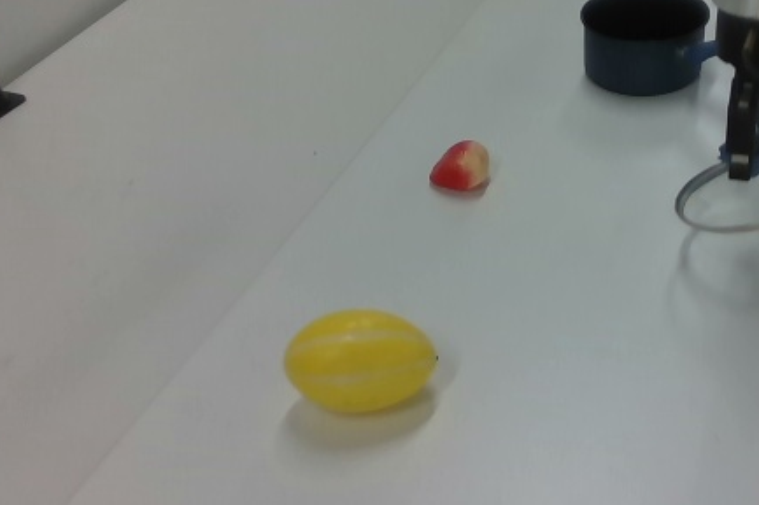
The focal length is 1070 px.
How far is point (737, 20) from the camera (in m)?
0.989
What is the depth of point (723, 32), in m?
1.005
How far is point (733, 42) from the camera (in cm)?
99.8
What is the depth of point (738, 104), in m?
0.994
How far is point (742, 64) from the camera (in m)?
1.003
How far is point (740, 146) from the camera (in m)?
1.025
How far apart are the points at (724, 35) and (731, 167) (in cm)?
13.8
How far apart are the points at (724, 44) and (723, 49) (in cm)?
0.7
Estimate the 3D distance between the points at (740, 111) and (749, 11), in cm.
9.3
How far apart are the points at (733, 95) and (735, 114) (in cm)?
4.4
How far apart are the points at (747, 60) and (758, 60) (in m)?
0.010
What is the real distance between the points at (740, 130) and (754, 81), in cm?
4.8
